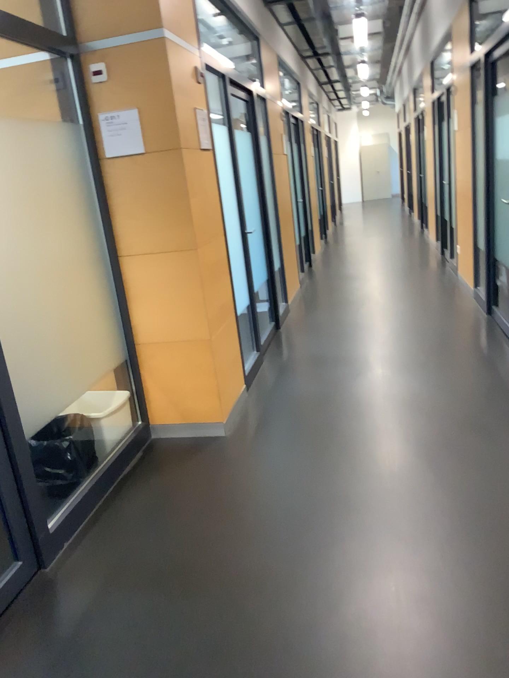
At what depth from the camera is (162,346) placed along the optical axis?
3.13 metres

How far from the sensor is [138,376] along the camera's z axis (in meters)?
3.25

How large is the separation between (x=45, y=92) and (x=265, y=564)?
2.47 meters

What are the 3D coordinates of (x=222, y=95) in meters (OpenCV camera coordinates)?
(-0.22, -1.58, 3.69)

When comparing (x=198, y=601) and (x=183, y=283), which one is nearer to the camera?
(x=198, y=601)

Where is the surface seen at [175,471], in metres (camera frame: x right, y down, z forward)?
(-0.41, 0.69, 2.90)

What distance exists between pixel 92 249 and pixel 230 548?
1726 millimetres

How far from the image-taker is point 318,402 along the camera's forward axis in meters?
3.54

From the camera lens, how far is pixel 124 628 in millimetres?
1896

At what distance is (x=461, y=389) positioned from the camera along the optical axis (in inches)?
136

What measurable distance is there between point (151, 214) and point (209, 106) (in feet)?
3.36

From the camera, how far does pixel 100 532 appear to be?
2.44 metres

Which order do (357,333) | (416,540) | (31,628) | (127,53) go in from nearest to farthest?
(31,628) → (416,540) → (127,53) → (357,333)

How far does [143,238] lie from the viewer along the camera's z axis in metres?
2.96

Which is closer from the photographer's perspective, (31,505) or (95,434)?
(31,505)

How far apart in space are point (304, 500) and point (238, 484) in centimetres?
36

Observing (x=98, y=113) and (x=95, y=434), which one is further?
(x=95, y=434)

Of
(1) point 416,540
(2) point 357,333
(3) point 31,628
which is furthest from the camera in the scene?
(2) point 357,333

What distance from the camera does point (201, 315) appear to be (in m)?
3.07

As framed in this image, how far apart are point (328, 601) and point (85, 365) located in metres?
1.57

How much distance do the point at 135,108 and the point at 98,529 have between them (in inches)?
78.8

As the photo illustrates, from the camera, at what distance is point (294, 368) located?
4184mm

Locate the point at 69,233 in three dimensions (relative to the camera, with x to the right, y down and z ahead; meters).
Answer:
(-0.98, -0.55, 2.95)
